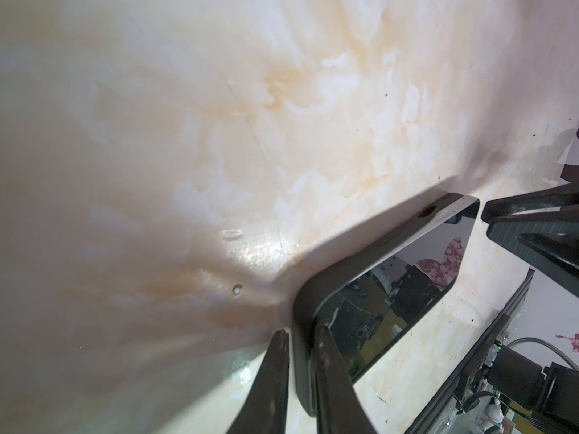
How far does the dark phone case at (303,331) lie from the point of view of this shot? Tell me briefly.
Maybe 95mm.
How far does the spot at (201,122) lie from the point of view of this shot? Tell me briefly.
Maybe 63mm.
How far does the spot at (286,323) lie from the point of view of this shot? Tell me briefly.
Maybe 103mm.
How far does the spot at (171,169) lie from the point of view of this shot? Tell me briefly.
Maybe 62mm.
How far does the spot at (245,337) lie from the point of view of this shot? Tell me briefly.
Maybe 92mm.
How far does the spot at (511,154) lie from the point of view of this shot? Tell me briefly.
Maybe 229mm.
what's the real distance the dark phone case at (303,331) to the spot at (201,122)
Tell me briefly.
I get 77mm.
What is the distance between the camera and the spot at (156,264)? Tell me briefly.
I'd say 67mm.
